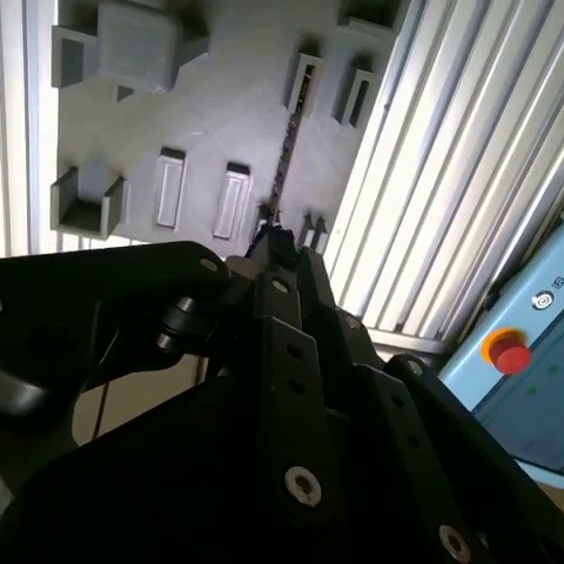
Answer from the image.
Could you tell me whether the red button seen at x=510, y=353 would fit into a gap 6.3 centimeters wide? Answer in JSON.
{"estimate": true}
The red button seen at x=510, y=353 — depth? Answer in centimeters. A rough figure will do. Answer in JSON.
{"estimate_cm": 36}
